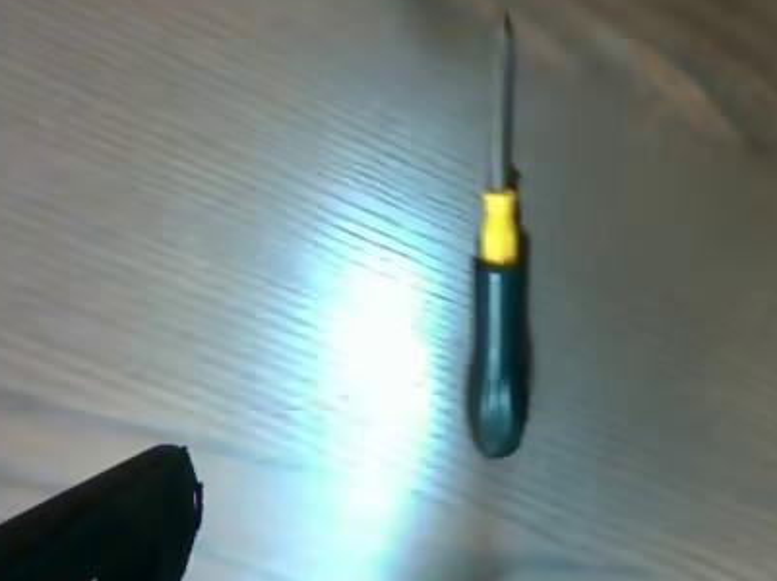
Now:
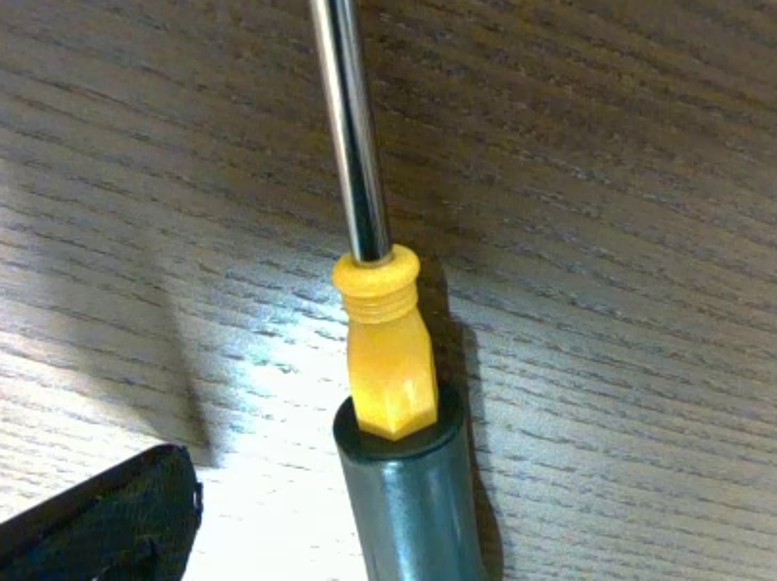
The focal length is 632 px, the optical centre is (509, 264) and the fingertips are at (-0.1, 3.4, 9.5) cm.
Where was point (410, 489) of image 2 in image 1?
[502, 287]
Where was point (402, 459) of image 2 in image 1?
[500, 272]
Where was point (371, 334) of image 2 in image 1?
[493, 219]
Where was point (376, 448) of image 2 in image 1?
[490, 267]
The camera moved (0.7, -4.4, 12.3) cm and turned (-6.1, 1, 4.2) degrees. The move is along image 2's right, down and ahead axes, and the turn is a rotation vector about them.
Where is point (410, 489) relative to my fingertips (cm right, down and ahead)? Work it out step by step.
Match in image 1: (502, 287)
Lens distortion: small
With the camera's turn undone = (502, 287) rotated by (6.1, -1, -4.2) degrees = (490, 221)
Disparity in y = 221 − 489 = -268 px
Pixels from centre = 221 − 264 = -43 px
Depth = (focal length × move down − pixels from centre × move ahead) / disparity = (632 × (-4.4) − (-43) × 12.3) / (-268) = (-2780.8 − (-528.9)) / (-268) = -2251.9 / (-268) = 8.4 cm
Right of the camera = (x − centre x) × depth / focal length = (410 − 509) × 8.4 / 632 = -1.3 cm
Down from the camera = (y − centre y) × depth / focal length = (489 − 264) × 8.4 / 632 = 3.0 cm
Offset = (right, down, depth) − fingertips = (-1.3, 3.0, 8.4) − (-0.1, 3.4, 9.5) = (-1.2, -0.4, -1.1) cm
If I closed now, would that point be between the fingertips? yes
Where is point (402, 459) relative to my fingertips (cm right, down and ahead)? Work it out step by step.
Match in image 1: (500, 272)
Lens distortion: small
With the camera's turn undone = (500, 272) rotated by (6.1, -1, -4.2) degrees = (487, 206)
Disparity in y = 206 − 459 = -253 px
Pixels from centre = 206 − 264 = -58 px
Depth = (focal length × move down − pixels from centre × move ahead) / disparity = (632 × (-4.4) − (-58) × 12.3) / (-253) = (-2780.8 − (-713.4)) / (-253) = -2067.4 / (-253) = 8.2 cm
Right of the camera = (x − centre x) × depth / focal length = (402 − 509) × 8.2 / 632 = -1.4 cm
Down from the camera = (y − centre y) × depth / focal length = (459 − 264) × 8.2 / 632 = 2.5 cm
Offset = (right, down, depth) − fingertips = (-1.4, 2.5, 8.2) − (-0.1, 3.4, 9.5) = (-1.3, -0.9, -1.3) cm
If I closed now, would that point be between the fingertips? maybe
